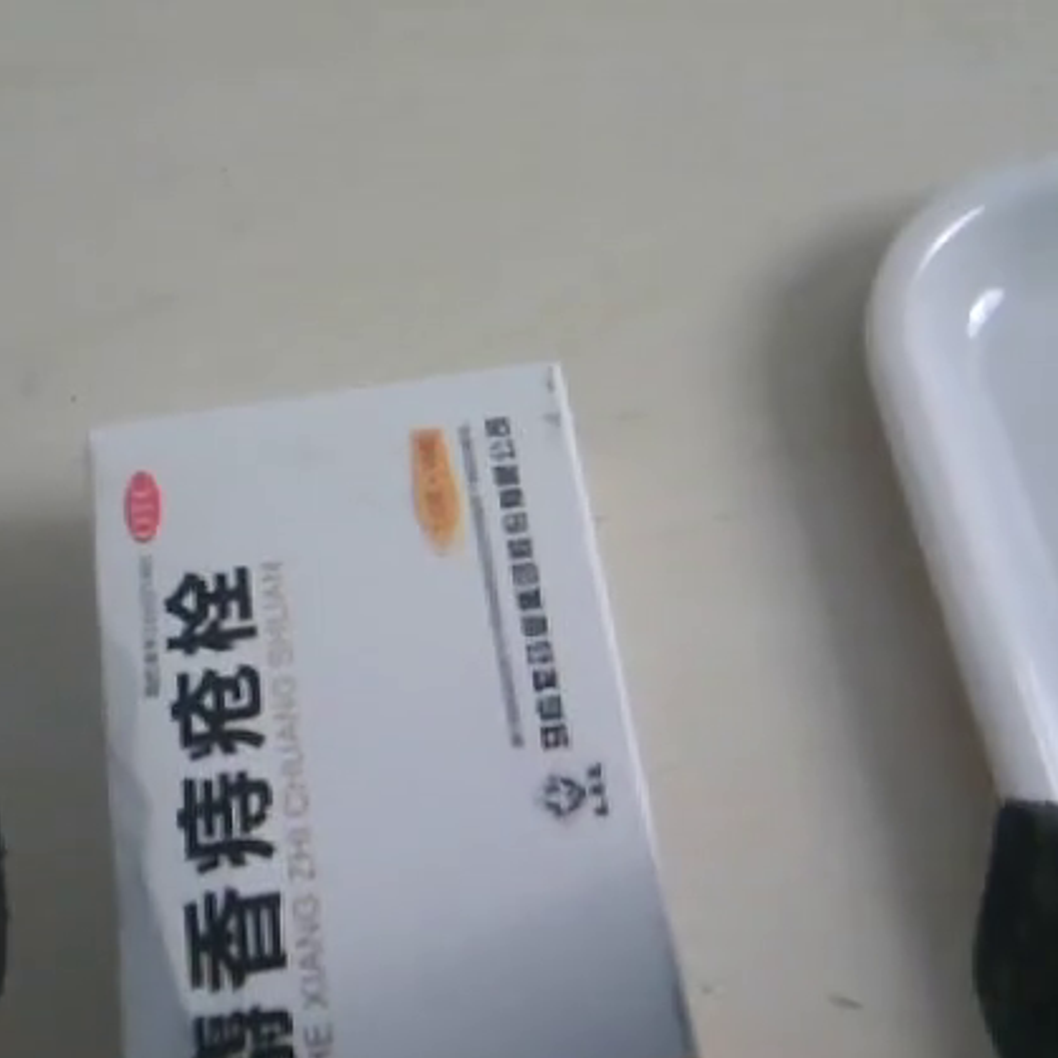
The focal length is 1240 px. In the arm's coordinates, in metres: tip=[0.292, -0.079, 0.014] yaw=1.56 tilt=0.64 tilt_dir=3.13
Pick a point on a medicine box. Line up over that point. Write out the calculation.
Medicine box: pixel (387, 809)
Where the gripper would land: (511, 883)
Error right in the image ~ -0.013 m
Error up in the image ~ 0.007 m
Image right, in the arm's axes = (cos(yaw), sin(yaw)) = (cos(1.56), sin(1.56)) = (0.011, 1.000)
Image up, in the arm's axes = (-sin(yaw), cos(yaw)) = (-1.000, 0.011)
Move = error right * image right + error up * image up = -0.013 * (0.011, 1.000) + 0.007 * (-1.000, 0.011) = (-0.007, -0.013) m
Goal = tip + move = (0.292, -0.079) + (-0.007, -0.013) = (0.285, -0.092) m
Distance to move = sqrt((-0.007)**2 + (-0.013)**2) = 0.015 m
Already lined up (within 0.02 m)? 0.015 < 0.02, so yes
